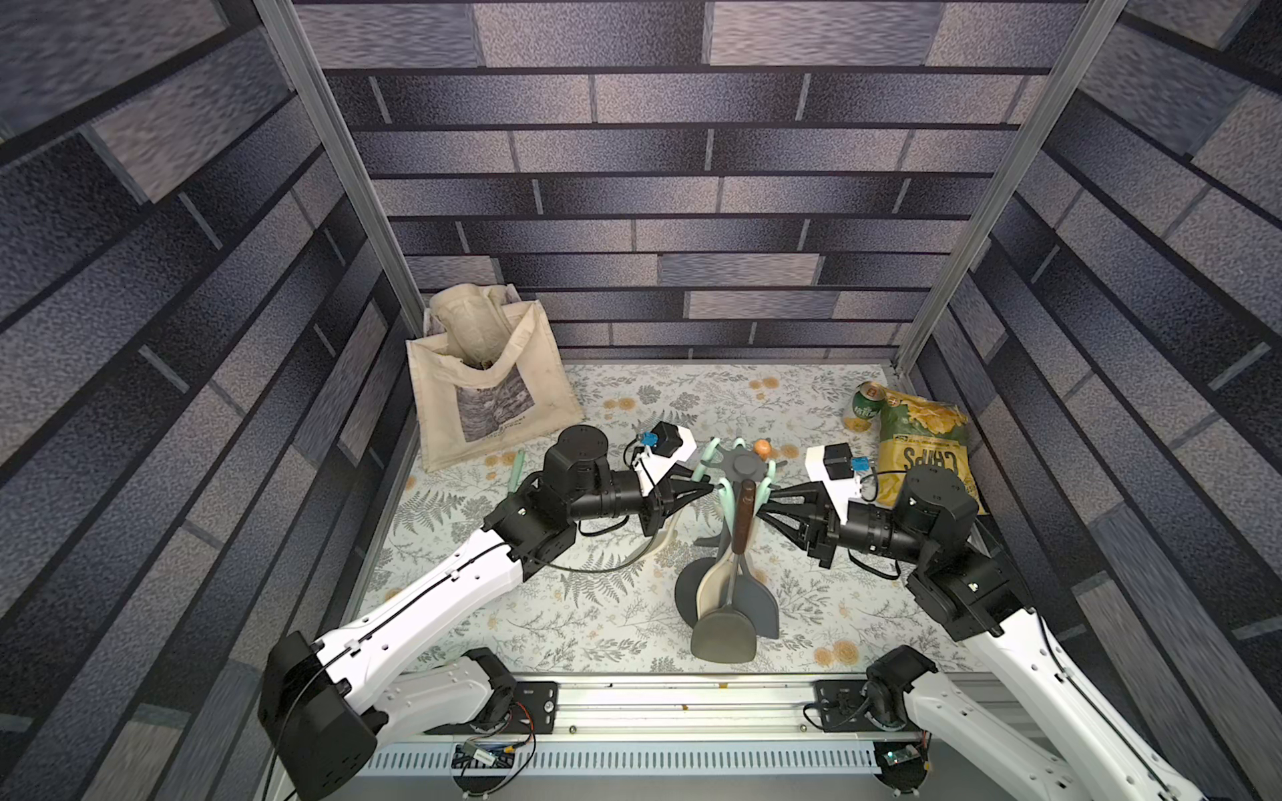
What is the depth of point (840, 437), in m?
1.091
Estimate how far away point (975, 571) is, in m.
0.507
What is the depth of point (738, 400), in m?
1.165
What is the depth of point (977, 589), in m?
0.492
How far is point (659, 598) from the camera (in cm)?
86.7
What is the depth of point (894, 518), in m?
0.542
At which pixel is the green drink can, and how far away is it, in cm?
(870, 396), 102.2 cm
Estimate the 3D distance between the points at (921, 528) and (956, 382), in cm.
69.9
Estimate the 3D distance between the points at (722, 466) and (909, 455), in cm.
61.1
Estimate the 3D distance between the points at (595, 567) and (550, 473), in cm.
43.2
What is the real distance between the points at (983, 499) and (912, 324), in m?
0.442
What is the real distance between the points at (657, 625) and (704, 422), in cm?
45.9
